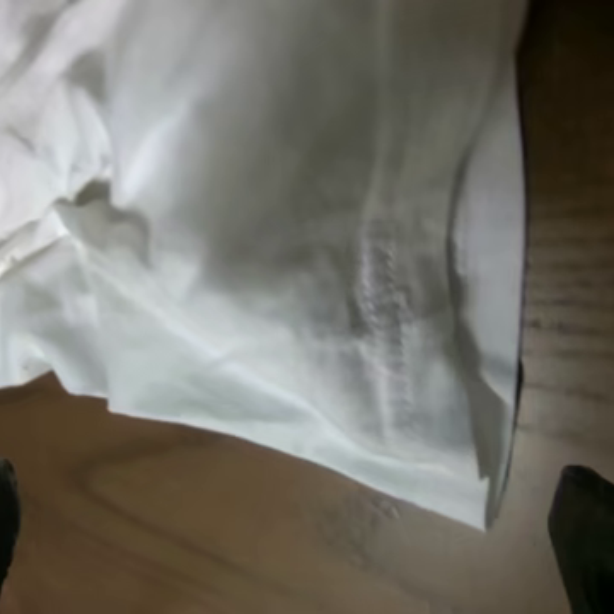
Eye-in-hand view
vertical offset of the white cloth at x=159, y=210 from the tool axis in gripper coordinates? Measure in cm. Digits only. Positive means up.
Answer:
3.7
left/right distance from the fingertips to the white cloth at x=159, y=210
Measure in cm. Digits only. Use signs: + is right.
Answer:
-3.0
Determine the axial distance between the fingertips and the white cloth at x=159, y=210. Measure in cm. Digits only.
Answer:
5.7
